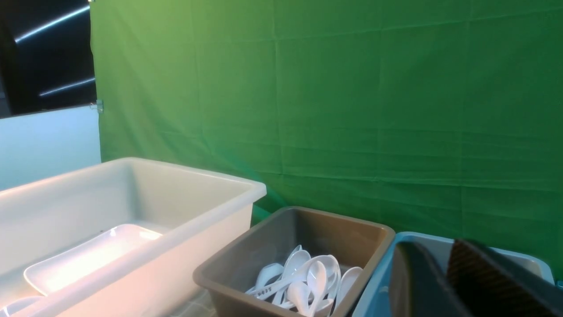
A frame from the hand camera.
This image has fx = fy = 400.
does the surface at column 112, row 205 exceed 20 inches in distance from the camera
yes

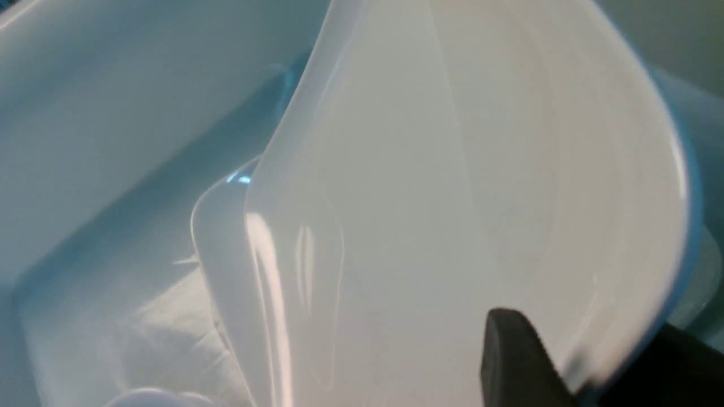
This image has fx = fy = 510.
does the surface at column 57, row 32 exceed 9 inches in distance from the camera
yes

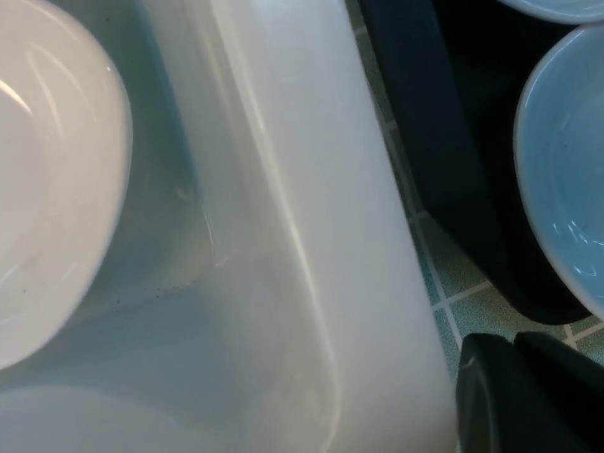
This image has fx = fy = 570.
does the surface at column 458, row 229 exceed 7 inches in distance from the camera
yes

